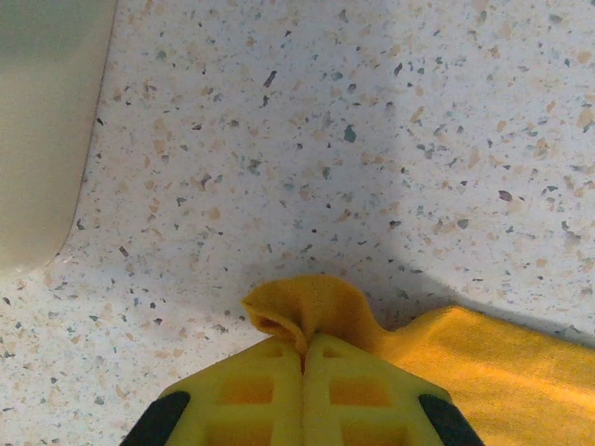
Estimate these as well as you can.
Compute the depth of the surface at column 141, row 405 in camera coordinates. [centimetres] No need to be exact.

~11cm

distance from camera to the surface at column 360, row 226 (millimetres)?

~99mm

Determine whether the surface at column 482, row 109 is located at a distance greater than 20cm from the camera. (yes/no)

No

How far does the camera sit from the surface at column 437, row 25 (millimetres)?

~93mm

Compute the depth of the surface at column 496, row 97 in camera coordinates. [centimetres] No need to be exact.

~9cm

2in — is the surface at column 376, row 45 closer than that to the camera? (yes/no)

No

